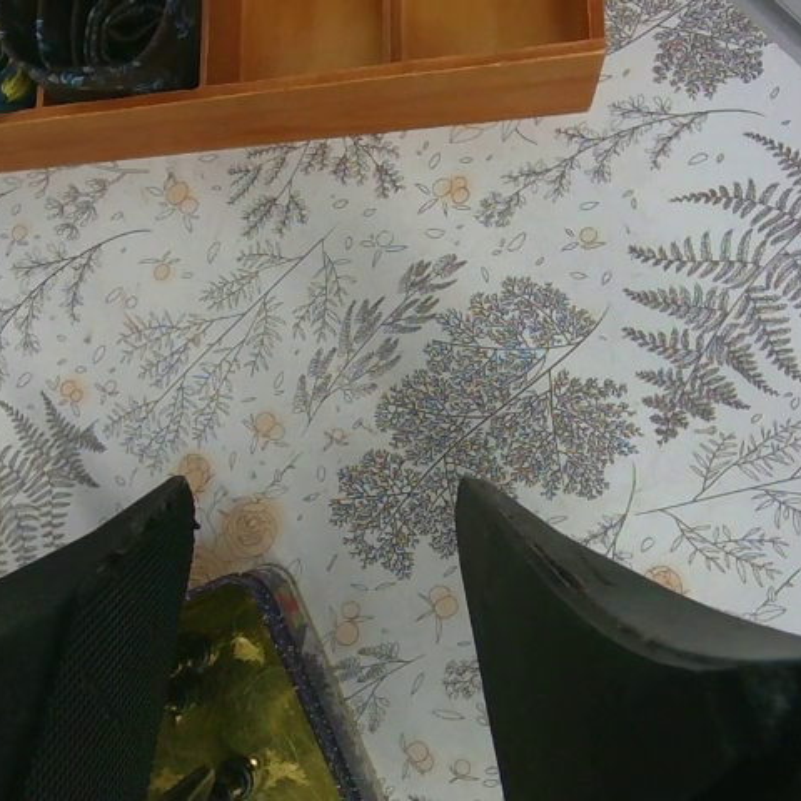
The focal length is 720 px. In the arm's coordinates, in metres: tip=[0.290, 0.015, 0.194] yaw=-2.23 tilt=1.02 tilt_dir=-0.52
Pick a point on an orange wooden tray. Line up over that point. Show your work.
Orange wooden tray: at (463, 59)
Where the gripper would land: (419, 500)
Gap right in the image: about 0.028 m
Gap up in the image: about 0.183 m
Image right, in the arm's axes = (cos(yaw), sin(yaw)) = (cos(-2.23), sin(-2.23)) = (-0.612, -0.790)
Image up, in the arm's axes = (-sin(yaw), cos(yaw)) = (0.790, -0.612)
Move = gap right * image right + gap up * image up = 0.028 * (-0.612, -0.790) + 0.183 * (0.790, -0.612) = (0.127, -0.134) m
New position = tip + move = (0.290, 0.015) + (0.127, -0.134) = (0.417, -0.119) m
Distance to move = sqrt(0.127^2 + (-0.134)^2) = 0.185 m
Already lined up (within 0.02 m)? 0.185 >= 0.02, so no
